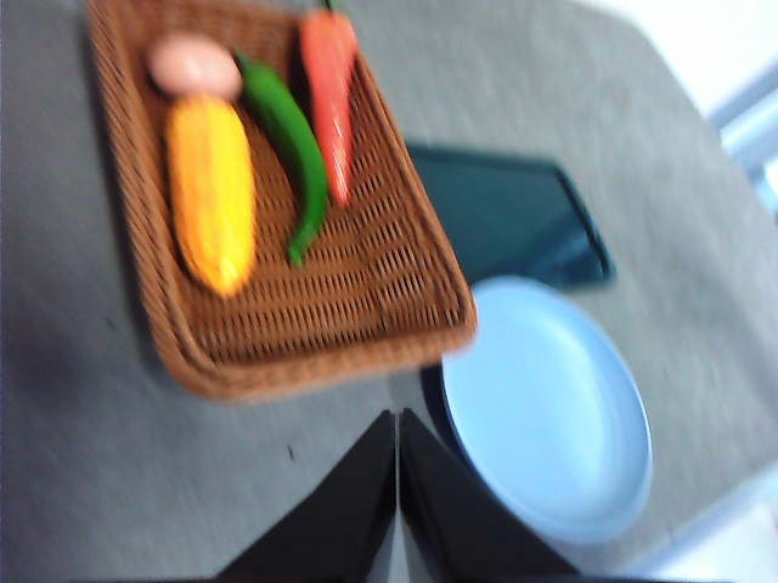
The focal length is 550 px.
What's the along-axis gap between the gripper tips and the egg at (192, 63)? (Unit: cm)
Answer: 29.1 centimetres
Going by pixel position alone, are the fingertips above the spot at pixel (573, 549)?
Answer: yes
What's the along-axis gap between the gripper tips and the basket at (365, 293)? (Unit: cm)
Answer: 26.3 centimetres
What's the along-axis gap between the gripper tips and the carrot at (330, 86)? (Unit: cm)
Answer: 33.0 centimetres
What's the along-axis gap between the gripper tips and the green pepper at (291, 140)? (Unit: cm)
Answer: 30.1 centimetres
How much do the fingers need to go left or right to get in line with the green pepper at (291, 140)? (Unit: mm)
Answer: 77 millimetres left
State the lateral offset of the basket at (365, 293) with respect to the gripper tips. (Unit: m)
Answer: 0.025 metres left
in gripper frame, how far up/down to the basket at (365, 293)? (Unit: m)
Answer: 0.068 metres down
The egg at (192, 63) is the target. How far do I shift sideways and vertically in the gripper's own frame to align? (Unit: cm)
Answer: 13.7 centimetres left, then 8.4 centimetres up
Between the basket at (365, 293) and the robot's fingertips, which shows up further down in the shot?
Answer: the robot's fingertips
